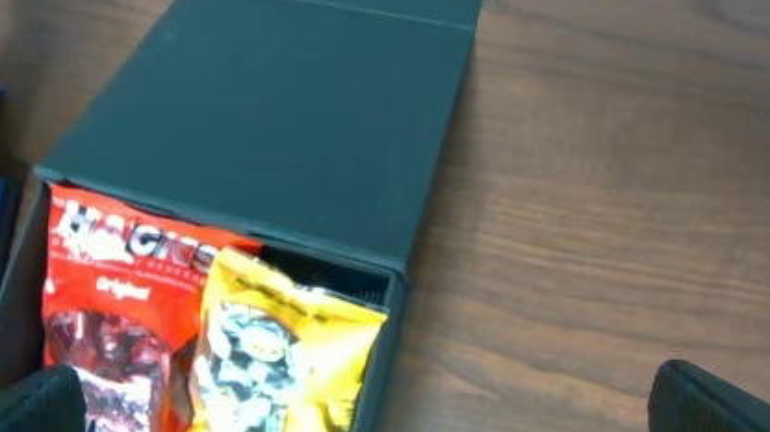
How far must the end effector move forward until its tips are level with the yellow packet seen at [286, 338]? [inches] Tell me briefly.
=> 6.0 inches forward.
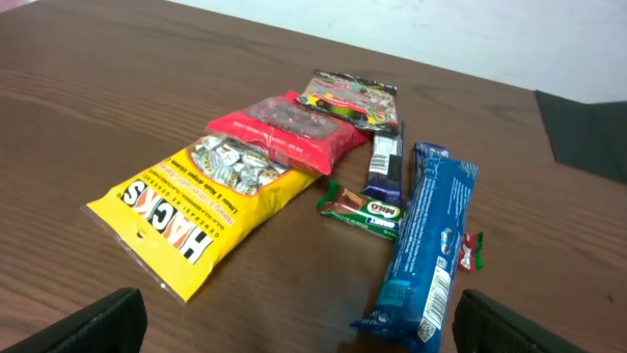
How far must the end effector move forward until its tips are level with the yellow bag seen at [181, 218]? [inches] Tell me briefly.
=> 5.5 inches forward.
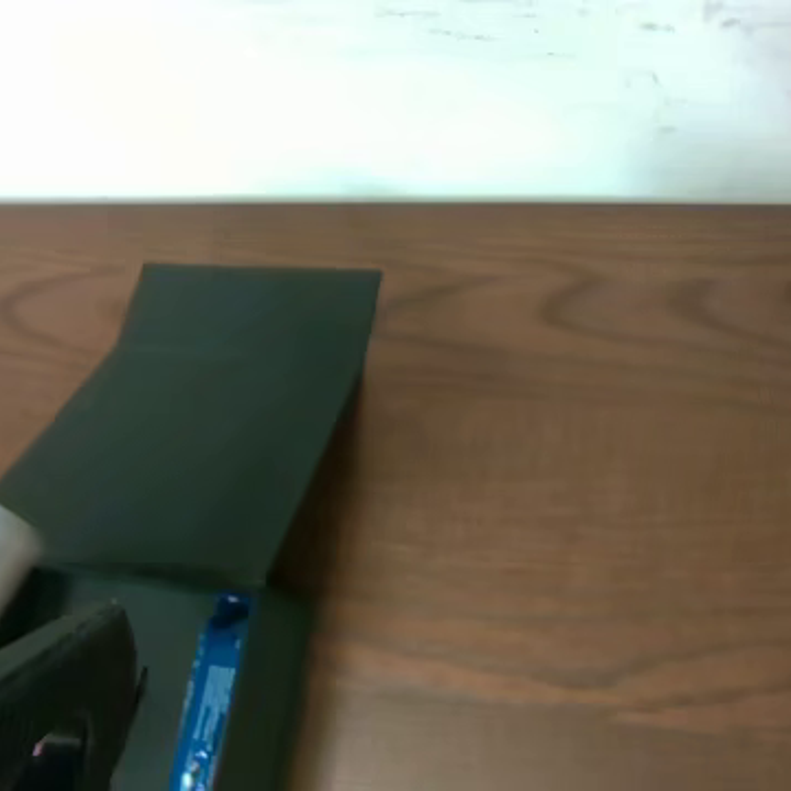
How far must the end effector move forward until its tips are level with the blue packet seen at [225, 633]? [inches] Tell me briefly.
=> 9.5 inches forward.
